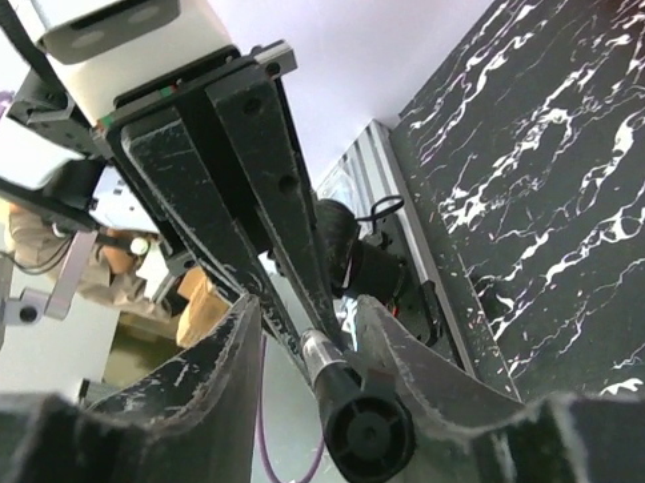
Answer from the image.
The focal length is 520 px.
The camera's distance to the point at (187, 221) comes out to one hundred eighty-eight millimetres.
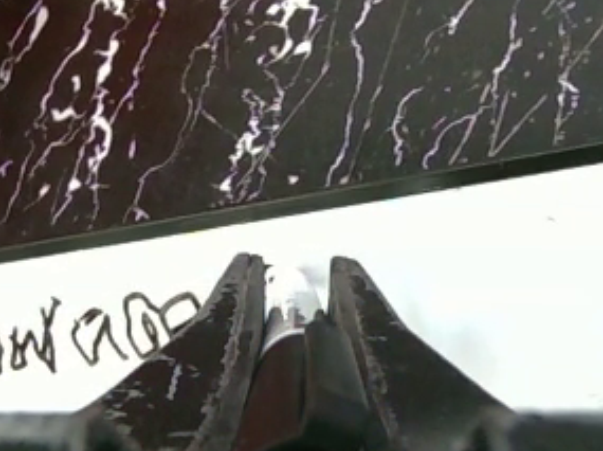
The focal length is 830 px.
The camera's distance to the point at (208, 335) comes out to one hundred seventeen millimetres.
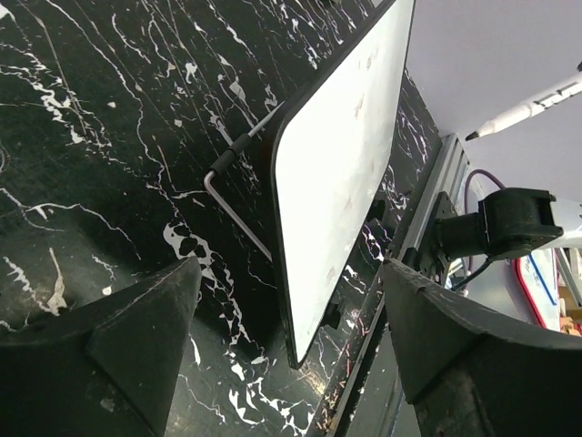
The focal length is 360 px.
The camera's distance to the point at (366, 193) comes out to three hundred fifty-three millimetres.
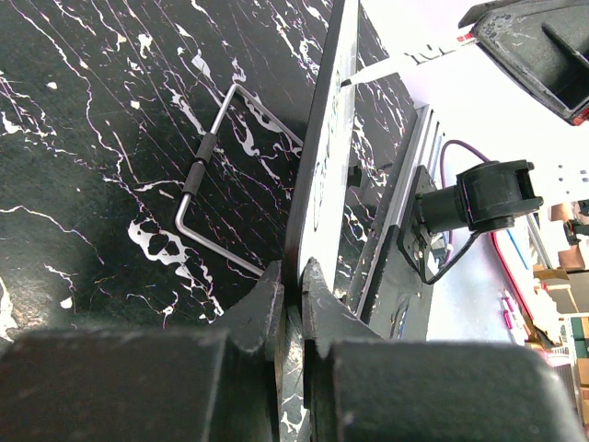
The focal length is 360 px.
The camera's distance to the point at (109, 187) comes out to two hundred seventeen millimetres.
